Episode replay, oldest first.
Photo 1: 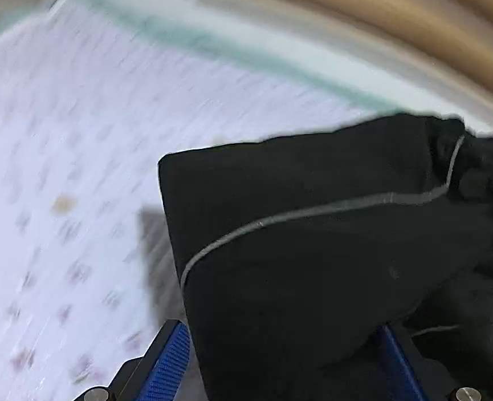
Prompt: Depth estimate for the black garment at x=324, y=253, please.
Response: The black garment at x=324, y=253 sits about 15.7 cm away.

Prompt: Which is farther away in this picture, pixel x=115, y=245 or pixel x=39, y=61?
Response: Pixel x=39, y=61 sits farther back.

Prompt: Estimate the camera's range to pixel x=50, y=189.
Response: Roughly 29.6 cm from the viewpoint.

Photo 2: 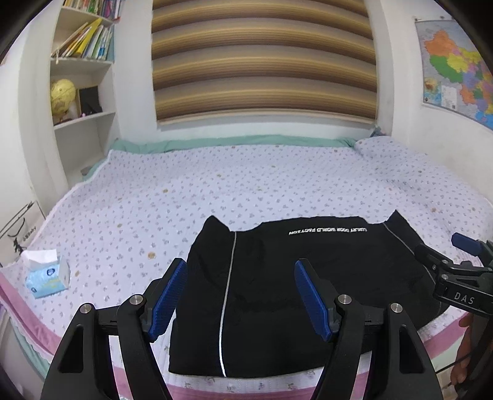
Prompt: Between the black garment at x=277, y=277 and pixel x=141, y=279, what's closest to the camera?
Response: The black garment at x=277, y=277 is closer.

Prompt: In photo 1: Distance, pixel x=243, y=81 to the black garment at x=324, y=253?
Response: Somewhere around 66.8 cm.

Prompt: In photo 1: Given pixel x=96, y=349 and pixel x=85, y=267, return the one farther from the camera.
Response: Looks like pixel x=85, y=267.

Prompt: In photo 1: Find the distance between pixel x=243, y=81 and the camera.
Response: Around 75.8 cm.

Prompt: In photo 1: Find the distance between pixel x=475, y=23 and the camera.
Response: Roughly 72.9 cm from the viewpoint.

